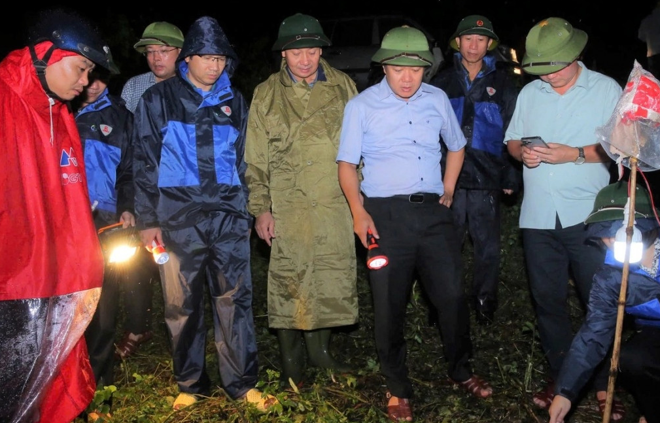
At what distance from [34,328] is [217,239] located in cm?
126

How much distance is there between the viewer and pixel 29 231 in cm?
271

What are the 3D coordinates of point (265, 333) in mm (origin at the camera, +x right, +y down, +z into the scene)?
(-488, 923, 5212)

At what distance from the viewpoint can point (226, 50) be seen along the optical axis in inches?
150

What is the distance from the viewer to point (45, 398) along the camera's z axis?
2930 millimetres

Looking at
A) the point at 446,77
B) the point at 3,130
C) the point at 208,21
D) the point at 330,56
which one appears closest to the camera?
the point at 3,130

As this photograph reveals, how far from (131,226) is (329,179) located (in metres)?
1.19

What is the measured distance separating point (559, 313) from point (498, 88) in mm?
1603

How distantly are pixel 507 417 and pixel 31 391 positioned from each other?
2470mm

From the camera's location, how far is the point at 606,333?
10.6 feet

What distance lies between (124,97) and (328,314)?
239 centimetres

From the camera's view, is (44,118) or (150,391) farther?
(150,391)

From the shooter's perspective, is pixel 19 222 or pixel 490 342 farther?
pixel 490 342

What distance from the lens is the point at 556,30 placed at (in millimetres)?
3645

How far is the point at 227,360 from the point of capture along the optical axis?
3.96 meters

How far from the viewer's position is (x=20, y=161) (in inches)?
106

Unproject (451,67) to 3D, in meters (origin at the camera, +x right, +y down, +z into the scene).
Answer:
(0.84, -0.99, 4.80)

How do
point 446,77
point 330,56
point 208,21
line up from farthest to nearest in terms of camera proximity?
point 330,56
point 446,77
point 208,21

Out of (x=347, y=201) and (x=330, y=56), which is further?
(x=330, y=56)

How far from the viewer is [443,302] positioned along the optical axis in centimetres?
373

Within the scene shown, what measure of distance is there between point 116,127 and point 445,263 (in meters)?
2.03

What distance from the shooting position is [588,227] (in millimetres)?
3542

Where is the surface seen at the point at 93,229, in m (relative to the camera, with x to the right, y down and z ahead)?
(-1.04, 0.08, 3.07)
